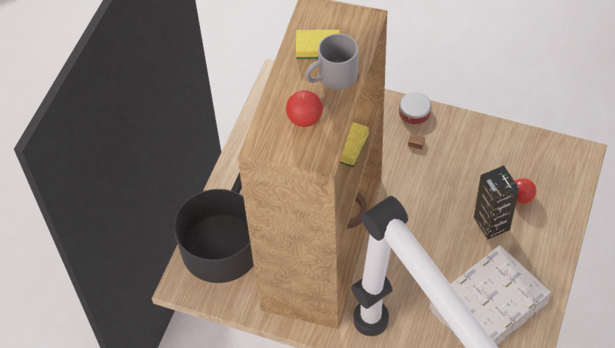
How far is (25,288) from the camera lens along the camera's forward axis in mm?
3656

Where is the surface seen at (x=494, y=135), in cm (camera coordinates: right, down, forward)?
(48.6, -10.1, 294.6)

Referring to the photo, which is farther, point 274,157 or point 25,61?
point 25,61

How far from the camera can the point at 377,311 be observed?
8.449 ft

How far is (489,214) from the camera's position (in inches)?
105.97

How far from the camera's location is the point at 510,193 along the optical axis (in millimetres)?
2632

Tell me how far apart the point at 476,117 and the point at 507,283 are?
53.0 centimetres

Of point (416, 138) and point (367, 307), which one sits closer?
point (367, 307)

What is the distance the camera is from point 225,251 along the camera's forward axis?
9.102 ft

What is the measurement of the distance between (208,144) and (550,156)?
3.576 ft

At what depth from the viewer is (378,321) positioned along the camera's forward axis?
8.599 ft

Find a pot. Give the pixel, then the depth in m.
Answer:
(215,235), 2.802 m

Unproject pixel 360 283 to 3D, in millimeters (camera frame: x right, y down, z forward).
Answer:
(118, 243, 2504)

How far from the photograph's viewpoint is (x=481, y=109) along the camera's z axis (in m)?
3.994

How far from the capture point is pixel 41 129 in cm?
236.0

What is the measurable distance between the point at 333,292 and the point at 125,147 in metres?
0.691

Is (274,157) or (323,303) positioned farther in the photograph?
(323,303)

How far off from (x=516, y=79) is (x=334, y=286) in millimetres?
1822

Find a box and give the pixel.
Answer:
(498, 294)
